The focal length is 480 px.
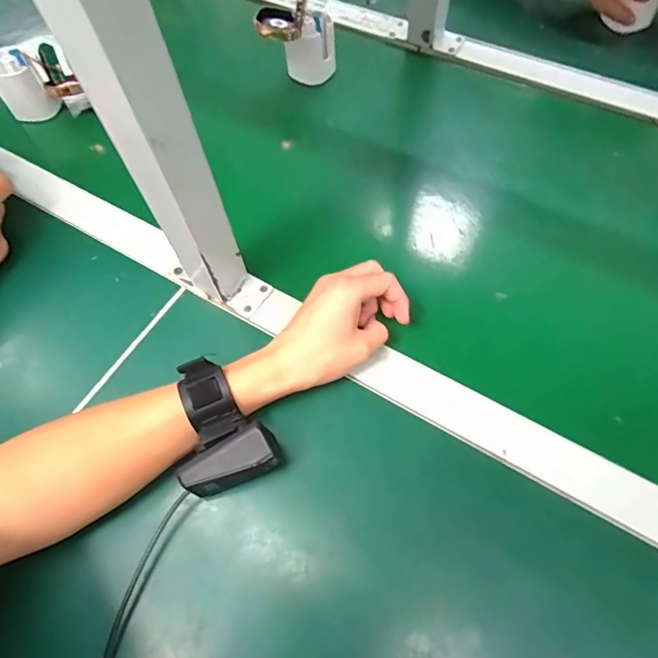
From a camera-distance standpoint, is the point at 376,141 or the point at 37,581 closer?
the point at 37,581

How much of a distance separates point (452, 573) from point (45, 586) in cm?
29.4

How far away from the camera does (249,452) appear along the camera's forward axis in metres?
0.339

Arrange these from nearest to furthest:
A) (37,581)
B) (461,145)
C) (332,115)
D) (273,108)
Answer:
(37,581) → (461,145) → (332,115) → (273,108)

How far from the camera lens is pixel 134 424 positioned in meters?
0.340

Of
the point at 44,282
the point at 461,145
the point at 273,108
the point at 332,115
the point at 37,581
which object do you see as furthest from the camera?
the point at 273,108

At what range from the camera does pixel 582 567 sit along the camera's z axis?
33.9 cm

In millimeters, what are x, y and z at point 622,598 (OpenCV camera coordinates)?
(198, 182, 323)

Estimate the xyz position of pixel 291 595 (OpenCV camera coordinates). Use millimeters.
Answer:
(-29, 205, 372)

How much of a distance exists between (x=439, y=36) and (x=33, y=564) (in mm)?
700

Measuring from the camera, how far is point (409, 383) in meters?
0.401

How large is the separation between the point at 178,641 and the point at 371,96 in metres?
0.596

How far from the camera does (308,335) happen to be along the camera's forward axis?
36.3cm

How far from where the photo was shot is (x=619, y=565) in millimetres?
330

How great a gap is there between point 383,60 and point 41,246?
0.485 metres

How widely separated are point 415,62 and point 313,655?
672mm

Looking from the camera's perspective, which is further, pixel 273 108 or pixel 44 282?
pixel 273 108

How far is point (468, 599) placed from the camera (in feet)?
1.174

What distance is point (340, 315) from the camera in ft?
1.187

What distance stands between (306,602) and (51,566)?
186 mm

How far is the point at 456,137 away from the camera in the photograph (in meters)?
0.538

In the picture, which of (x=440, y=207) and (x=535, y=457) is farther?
(x=440, y=207)

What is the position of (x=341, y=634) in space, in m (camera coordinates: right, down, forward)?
(0.010, 0.227, 0.360)
